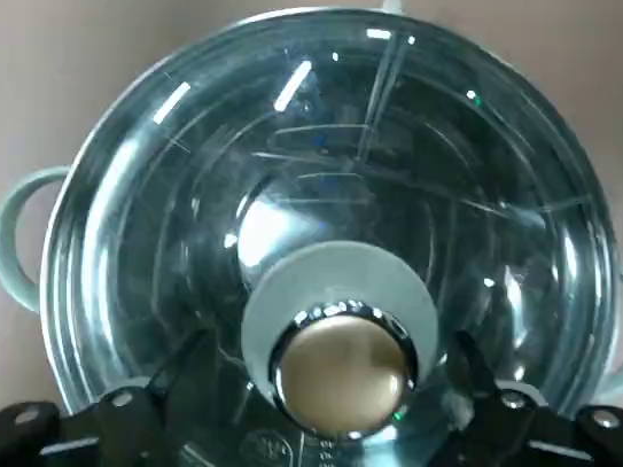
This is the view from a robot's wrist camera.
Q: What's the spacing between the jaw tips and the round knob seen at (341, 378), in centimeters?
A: 3.2 cm
